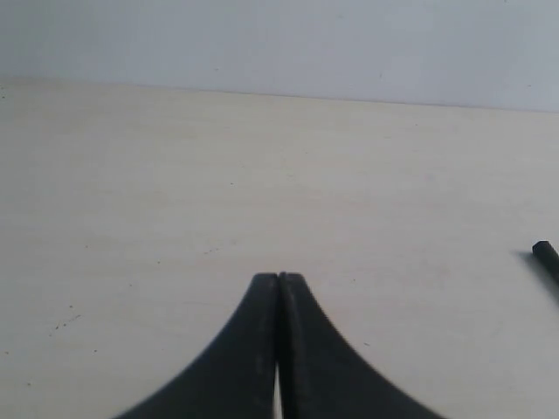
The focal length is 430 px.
In the comparison between the surface at (146, 397) and the surface at (518, 259), the closer to the camera is the surface at (146, 397).
Comparing how far the surface at (341, 168) and the surface at (188, 226) are from the camera, the nearer is the surface at (188, 226).
Measured from the camera, the surface at (255, 15) sits behind the surface at (552, 285) by 0.216 m.
A string stretched from the surface at (501, 71) to the surface at (518, 259) would measure 0.366 m.
From the viewpoint of this photo, the surface at (501, 71) is 0.645 m away.
The distance of the surface at (552, 285) from the surface at (146, 397) is about 0.335 m.
